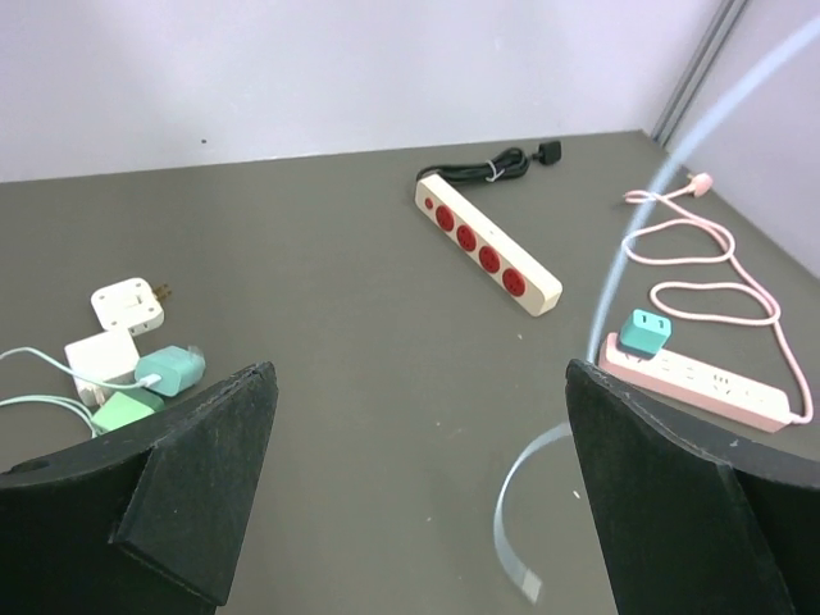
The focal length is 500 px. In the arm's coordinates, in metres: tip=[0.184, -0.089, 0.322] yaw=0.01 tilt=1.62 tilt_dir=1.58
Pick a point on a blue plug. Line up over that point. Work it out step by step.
Blue plug: at (645, 333)
Where the gripper would land: (363, 613)
Offset right in the image ≈ 0.271 m
Offset up in the image ≈ 0.251 m
Image right, in the arm's axes = (cos(yaw), sin(yaw)) = (cos(0.01), sin(0.01)) = (1.000, 0.010)
Image up, in the arm's axes = (-sin(yaw), cos(yaw)) = (-0.010, 1.000)
Move = offset right * image right + offset up * image up = 0.271 * (1.000, 0.010) + 0.251 * (-0.010, 1.000) = (0.268, 0.254) m
New position = tip + move = (0.184, -0.089) + (0.268, 0.254) = (0.452, 0.165) m
Distance to move = sqrt(0.268^2 + 0.254^2) = 0.369 m
Already lined up (within 0.02 m)? 0.369 >= 0.02, so no
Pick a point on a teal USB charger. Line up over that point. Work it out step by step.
Teal USB charger: at (181, 368)
Where the gripper would land: (363, 613)
Offset right in the image ≈ -0.180 m
Offset up in the image ≈ 0.178 m
Image right, in the arm's axes = (cos(yaw), sin(yaw)) = (cos(0.01), sin(0.01)) = (1.000, 0.010)
Image up, in the arm's axes = (-sin(yaw), cos(yaw)) = (-0.010, 1.000)
Move = offset right * image right + offset up * image up = -0.180 * (1.000, 0.010) + 0.178 * (-0.010, 1.000) = (-0.182, 0.176) m
New position = tip + move = (0.184, -0.089) + (-0.182, 0.176) = (0.002, 0.087) m
Distance to move = sqrt((-0.182)^2 + 0.176^2) = 0.253 m
Already lined up (within 0.02 m)? 0.253 >= 0.02, so no
